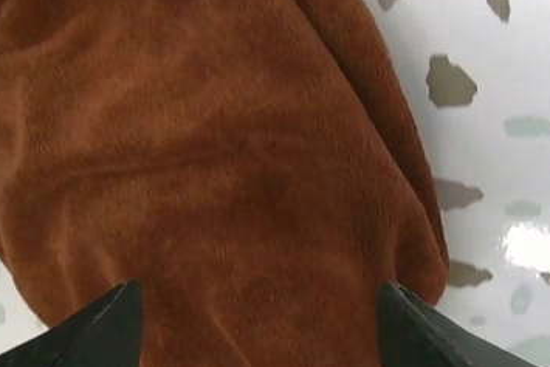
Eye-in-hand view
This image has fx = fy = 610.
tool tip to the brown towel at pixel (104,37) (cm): 12.2
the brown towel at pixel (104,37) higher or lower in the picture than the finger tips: higher
